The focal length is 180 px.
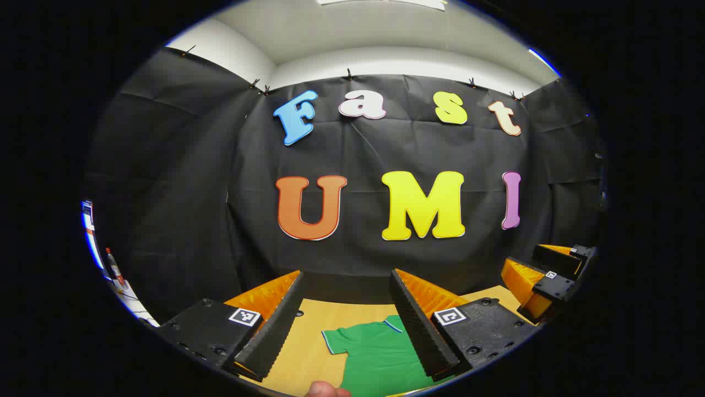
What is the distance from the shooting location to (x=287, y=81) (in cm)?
101.4

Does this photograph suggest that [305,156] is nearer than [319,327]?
No

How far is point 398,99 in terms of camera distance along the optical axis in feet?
2.67

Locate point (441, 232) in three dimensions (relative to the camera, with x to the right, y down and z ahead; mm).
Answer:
(362, 140, 626)

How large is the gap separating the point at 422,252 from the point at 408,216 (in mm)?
174

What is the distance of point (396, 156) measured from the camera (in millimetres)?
723

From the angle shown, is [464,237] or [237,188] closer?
[464,237]

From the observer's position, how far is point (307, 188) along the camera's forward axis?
75.7cm

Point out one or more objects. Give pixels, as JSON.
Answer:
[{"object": "wooden table", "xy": [308, 336]}]

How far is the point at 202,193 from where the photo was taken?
591 mm

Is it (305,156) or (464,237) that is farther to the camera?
(305,156)

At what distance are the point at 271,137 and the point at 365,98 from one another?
22.77 inches

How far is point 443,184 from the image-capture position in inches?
25.70

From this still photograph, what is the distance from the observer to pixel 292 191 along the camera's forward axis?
75.6 centimetres

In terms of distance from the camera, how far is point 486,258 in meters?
0.59

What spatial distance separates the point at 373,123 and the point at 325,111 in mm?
289

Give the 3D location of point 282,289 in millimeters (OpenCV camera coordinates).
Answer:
(-49, 72, 105)

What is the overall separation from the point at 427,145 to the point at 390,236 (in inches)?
19.31
